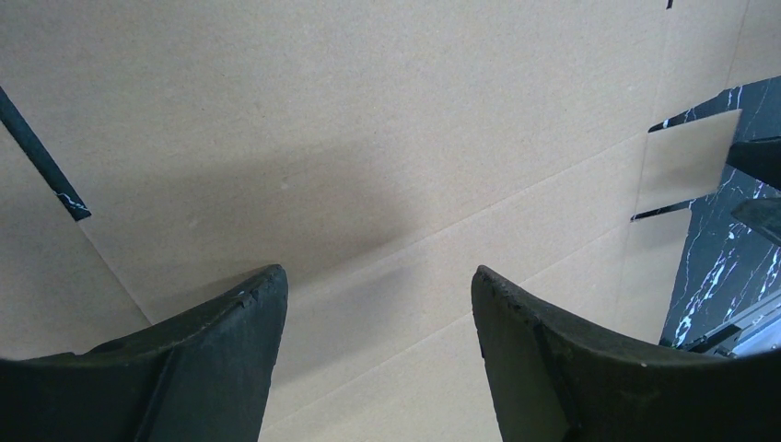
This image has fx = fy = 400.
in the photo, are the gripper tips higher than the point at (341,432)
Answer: yes
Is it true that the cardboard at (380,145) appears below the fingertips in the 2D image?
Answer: no
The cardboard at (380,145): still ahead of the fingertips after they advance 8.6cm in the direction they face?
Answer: no
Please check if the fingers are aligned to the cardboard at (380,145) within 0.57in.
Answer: no
